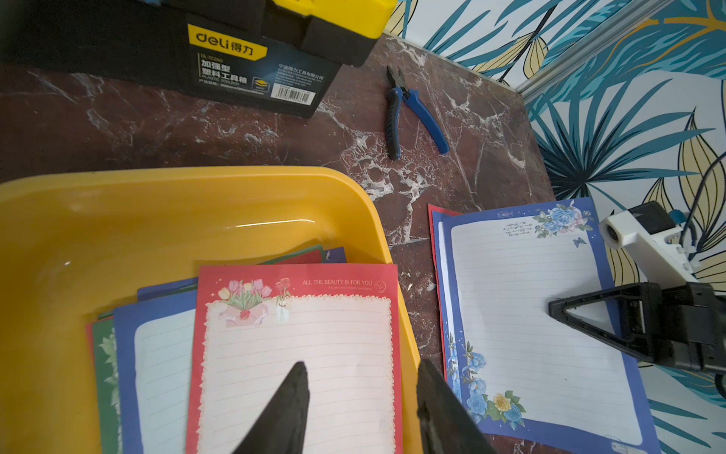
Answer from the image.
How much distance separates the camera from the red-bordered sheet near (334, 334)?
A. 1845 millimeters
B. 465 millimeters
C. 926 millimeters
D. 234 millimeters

D

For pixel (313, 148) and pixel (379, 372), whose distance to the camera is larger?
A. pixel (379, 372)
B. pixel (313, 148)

B

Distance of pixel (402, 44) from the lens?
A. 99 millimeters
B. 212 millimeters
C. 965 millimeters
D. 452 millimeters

D

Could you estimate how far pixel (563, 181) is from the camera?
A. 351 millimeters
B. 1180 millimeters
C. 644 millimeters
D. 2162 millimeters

C

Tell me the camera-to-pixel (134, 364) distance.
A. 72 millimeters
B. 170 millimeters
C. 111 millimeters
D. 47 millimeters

B

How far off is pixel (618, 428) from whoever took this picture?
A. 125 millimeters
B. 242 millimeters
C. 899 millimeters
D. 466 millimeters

B

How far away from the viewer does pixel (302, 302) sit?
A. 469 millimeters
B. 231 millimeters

B

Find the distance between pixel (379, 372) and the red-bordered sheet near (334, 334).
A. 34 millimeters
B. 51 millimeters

B

